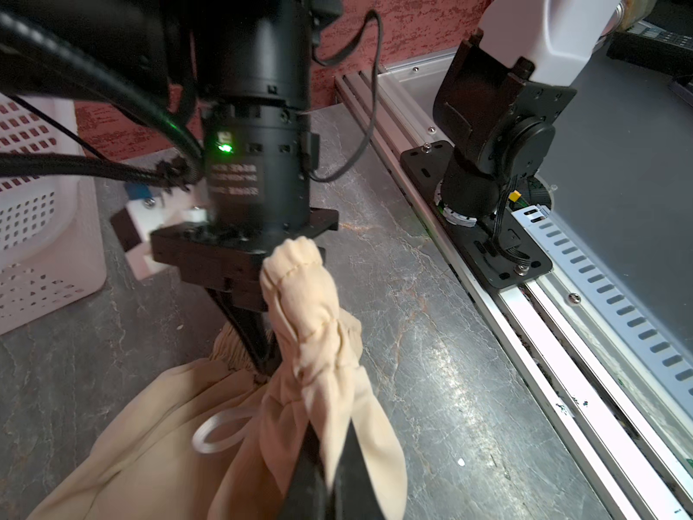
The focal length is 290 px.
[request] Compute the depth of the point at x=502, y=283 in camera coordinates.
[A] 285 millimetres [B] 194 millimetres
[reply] [A] 285 millimetres
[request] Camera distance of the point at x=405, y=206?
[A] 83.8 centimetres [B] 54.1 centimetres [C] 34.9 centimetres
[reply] [C] 34.9 centimetres
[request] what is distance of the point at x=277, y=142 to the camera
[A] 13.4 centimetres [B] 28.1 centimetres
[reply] [A] 13.4 centimetres
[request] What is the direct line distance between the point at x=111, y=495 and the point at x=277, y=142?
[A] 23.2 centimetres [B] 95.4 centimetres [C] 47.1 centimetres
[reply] [A] 23.2 centimetres
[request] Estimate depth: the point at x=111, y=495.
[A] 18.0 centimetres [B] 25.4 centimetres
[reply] [A] 18.0 centimetres
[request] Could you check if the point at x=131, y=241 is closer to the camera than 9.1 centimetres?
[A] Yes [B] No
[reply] [B] No
